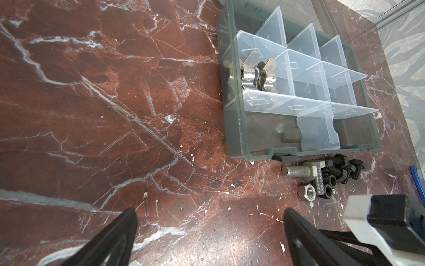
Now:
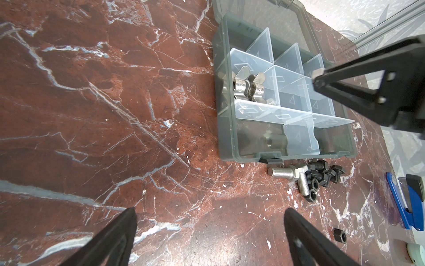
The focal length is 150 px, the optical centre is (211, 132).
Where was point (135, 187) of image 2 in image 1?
[136, 190]
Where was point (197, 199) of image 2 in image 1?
[204, 201]
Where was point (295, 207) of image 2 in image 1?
[310, 207]
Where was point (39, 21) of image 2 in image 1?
[24, 10]
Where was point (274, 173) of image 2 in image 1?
[289, 173]
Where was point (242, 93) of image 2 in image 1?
[251, 82]
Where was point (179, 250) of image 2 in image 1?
[185, 257]
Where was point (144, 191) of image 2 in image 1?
[145, 193]
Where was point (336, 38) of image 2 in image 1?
[353, 19]
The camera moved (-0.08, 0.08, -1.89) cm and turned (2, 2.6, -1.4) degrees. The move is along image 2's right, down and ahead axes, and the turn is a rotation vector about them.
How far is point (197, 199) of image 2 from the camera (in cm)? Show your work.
Match in image 1: (204, 201)
Lens distortion: small, but non-square pixels can throw off triangulation
Estimated depth ≈ 18.8 cm
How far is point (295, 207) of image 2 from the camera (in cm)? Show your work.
Match in image 1: (310, 207)
Lens distortion: small, but non-square pixels can throw off triangulation
Estimated depth ≈ 26.0 cm
